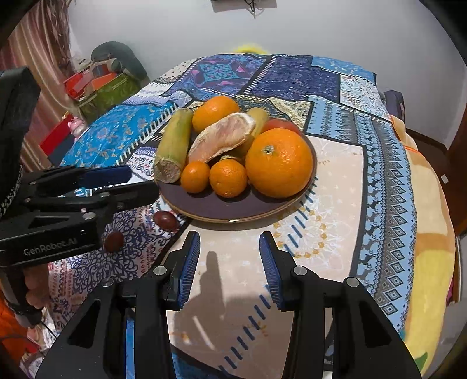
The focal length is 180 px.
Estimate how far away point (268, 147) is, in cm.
14.3
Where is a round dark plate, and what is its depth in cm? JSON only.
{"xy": [252, 205], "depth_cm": 16.8}
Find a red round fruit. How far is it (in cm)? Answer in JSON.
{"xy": [274, 123], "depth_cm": 18.7}
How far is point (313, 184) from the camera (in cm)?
18.0
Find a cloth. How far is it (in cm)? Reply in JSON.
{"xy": [372, 219], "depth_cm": 14.2}
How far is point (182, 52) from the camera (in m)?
1.01
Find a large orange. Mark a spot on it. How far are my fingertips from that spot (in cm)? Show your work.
Where the fingertips would meet: pixel (229, 243), depth ≈ 12.9 cm
Large orange: pixel (279, 158), depth ≈ 13.7 cm
Forward = object depth − fingertip depth = 13.7 − 12.9 = 0.8 cm
Right of the fingertips ≈ 4.0 cm
Down from the fingertips ≈ -6.4 cm
Total distance = √(forward² + right² + down²) = √(0.8² + 4.0² + (-6.4)²) = 7.6 cm
